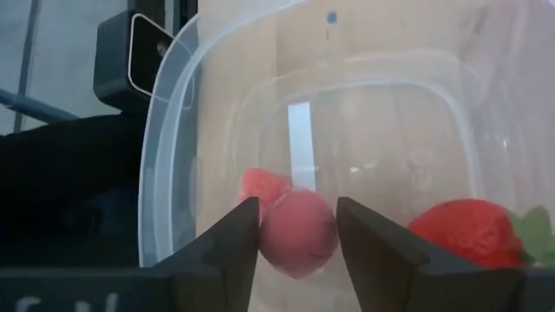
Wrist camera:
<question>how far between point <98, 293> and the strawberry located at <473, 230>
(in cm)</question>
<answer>About 9.9 cm</answer>
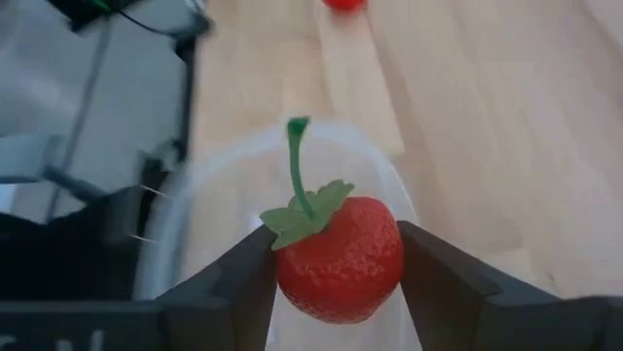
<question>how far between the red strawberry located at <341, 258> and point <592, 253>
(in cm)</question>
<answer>About 15.8 cm</answer>
